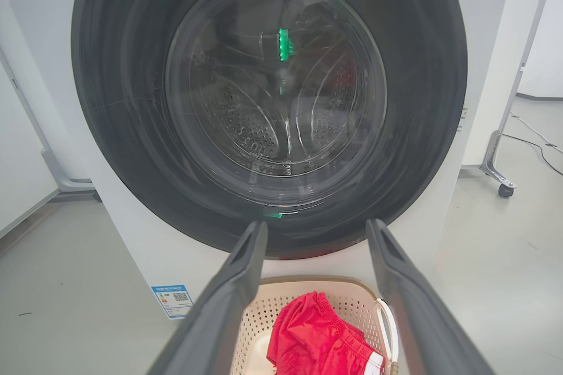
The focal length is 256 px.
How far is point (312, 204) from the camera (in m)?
0.400
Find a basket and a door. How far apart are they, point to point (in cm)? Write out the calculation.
Basket: at (262, 311), depth ≈ 49.8 cm
Door: at (422, 130), depth ≈ 33.0 cm
Offset across the image ≈ 39.2 cm
Depth offset = 49.8 - 33.0 = 16.8 cm
Straight-line distance = √(offset across the image² + depth offset²) = √(39.2² + 16.8²) = 42.6 cm
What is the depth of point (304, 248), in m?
0.407
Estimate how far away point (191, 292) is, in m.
0.496
